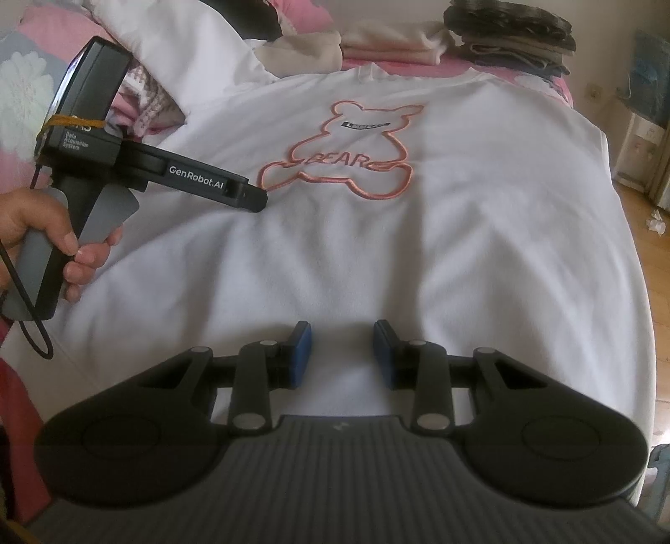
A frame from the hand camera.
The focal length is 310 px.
The 3D distance between the spot at x=322, y=375 and the spot at x=520, y=110 comes to 0.37 m.
The 3D distance between the spot at x=276, y=266 and the spot at x=487, y=147 comes to 0.22 m.
The 3D distance between the spot at x=524, y=314 and the spot at x=111, y=349 comes to 0.28 m.
